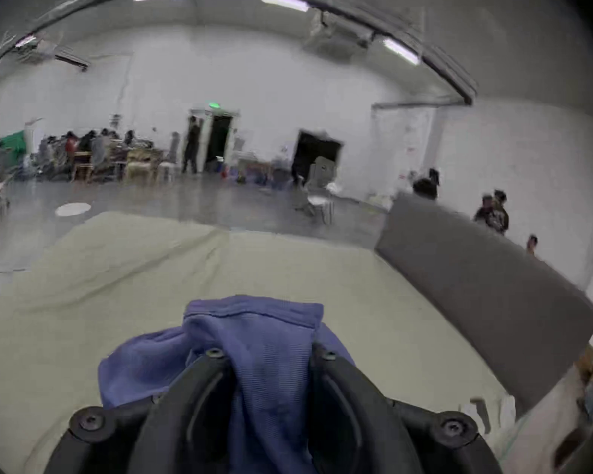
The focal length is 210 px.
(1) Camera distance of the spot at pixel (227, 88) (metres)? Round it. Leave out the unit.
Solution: 5.4
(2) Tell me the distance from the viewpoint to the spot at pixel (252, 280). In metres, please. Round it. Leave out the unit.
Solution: 0.8
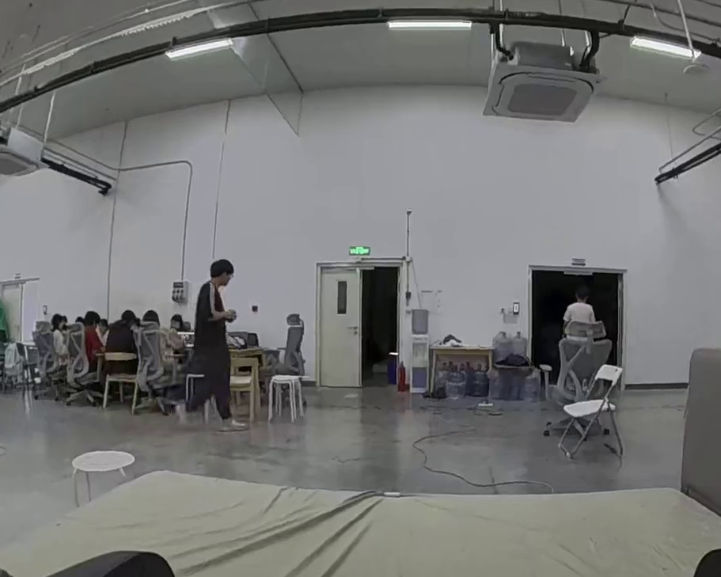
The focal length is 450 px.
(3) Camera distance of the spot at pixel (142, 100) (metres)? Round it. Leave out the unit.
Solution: 7.8
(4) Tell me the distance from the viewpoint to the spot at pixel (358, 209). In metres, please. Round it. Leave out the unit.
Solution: 7.8
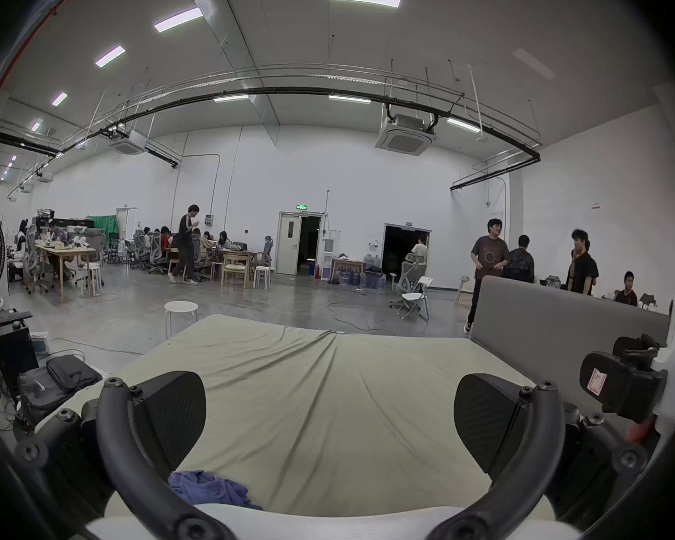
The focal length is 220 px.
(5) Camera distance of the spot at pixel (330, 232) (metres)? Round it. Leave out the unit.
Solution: 7.2
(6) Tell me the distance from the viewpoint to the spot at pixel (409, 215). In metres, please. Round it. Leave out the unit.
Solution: 7.2
